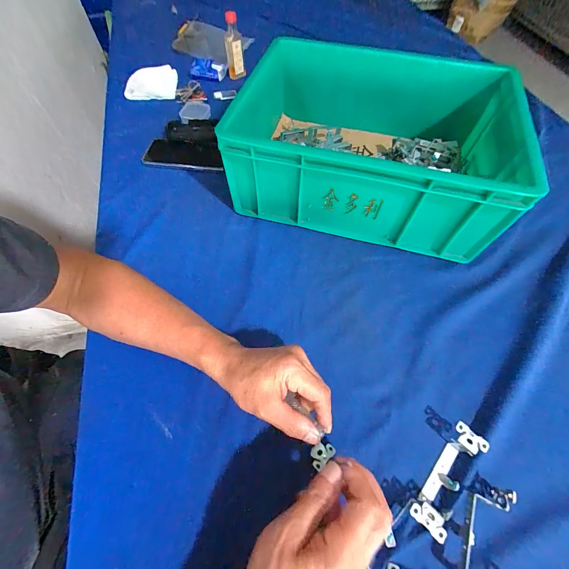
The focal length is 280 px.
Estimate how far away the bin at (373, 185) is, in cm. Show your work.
Opposite edges: (220, 119), (549, 190)
Physical size: about 55.8 cm
Size in the image = sqrt((549 - 220)^2 + (190 - 119)^2) = 337 px
Distance = focal length * physical size / size in the image = 280 * 55.8 / 337 = 46.4 cm
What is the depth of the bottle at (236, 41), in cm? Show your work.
Opposite edges: (229, 10), (237, 79)
Physical size: about 16.2 cm
Size in the image = sqrt((237 - 229)^2 + (79 - 10)^2) = 69 px
Distance = focal length * physical size / size in the image = 280 * 16.2 / 69 = 65.7 cm
